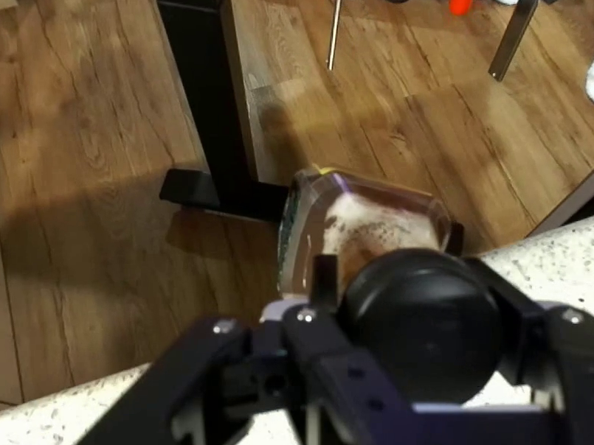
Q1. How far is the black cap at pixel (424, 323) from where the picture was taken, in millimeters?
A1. 133 millimeters.

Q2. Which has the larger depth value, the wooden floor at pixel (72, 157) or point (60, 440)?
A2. The wooden floor at pixel (72, 157).

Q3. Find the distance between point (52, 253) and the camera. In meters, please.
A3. 1.168 meters.

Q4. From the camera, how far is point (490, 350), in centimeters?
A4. 13.5 centimeters.

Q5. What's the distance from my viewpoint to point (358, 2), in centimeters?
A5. 145.7 centimeters.

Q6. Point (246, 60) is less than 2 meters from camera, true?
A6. Yes.

